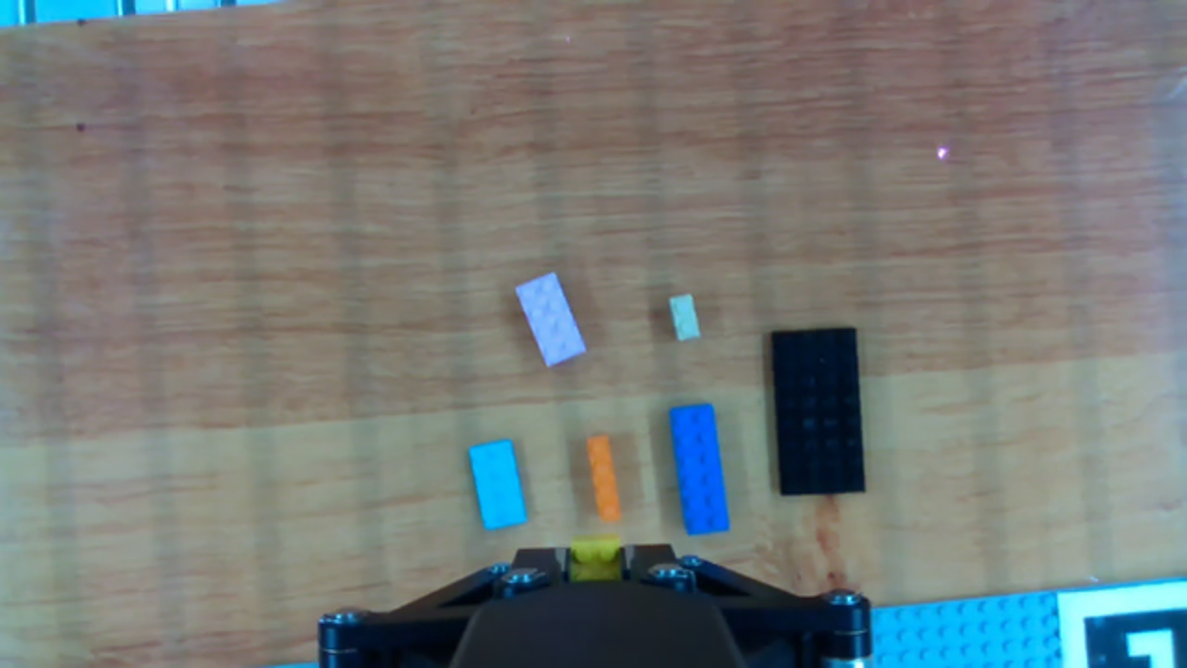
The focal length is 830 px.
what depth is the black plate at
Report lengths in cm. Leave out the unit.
32.2
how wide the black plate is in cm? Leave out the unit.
3.2
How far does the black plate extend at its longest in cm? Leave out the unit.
6.3
